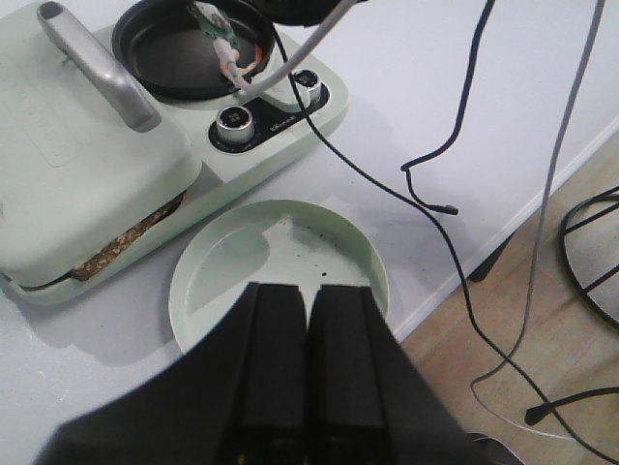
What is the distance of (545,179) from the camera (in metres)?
0.513

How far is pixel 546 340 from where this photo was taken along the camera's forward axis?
127.1 cm

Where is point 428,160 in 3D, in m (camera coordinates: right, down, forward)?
(0.129, -0.055, 0.519)

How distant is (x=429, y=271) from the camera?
44.3 centimetres

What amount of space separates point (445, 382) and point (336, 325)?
118.9cm

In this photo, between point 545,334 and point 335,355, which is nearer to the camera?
point 335,355

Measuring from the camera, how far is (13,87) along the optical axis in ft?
1.292

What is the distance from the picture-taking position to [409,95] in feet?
1.875

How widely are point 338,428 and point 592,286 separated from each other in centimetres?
150.2

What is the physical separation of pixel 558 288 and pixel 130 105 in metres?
1.343

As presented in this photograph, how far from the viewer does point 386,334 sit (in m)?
0.095

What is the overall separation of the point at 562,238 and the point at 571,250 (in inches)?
1.83

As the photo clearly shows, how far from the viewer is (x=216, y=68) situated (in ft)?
1.646

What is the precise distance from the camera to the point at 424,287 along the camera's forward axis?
0.434 meters

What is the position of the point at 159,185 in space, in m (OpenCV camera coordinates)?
(-0.114, -0.019, 0.359)

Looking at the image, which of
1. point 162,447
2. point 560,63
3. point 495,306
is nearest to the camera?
point 162,447

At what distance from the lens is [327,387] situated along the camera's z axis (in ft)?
0.256

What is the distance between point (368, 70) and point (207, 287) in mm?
341

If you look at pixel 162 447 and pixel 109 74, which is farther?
pixel 109 74

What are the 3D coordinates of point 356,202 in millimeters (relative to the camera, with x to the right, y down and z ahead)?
(47, -8, 483)

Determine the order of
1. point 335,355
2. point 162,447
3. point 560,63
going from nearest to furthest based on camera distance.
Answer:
point 162,447 → point 335,355 → point 560,63

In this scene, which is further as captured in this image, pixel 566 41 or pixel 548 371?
pixel 548 371

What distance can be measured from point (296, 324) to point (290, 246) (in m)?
0.348
